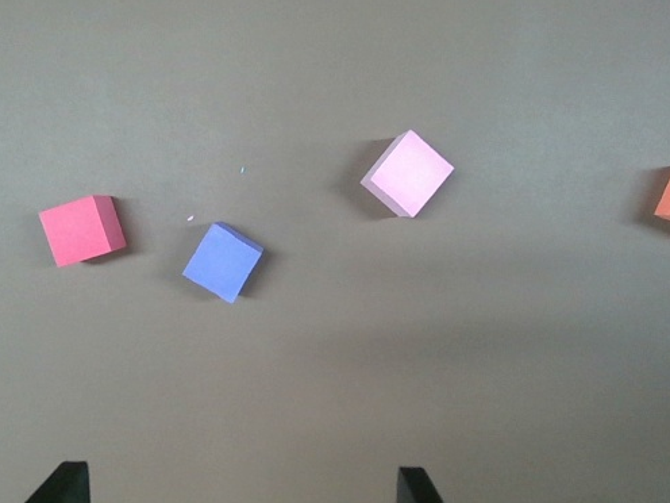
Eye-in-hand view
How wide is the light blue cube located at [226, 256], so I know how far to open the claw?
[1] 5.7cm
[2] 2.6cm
1

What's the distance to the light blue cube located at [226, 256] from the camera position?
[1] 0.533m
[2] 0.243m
1

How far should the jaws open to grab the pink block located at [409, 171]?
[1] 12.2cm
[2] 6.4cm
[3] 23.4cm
2

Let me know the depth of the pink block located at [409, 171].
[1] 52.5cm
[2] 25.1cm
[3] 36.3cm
1

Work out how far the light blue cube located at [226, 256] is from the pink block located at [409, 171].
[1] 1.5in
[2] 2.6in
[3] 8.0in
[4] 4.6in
3

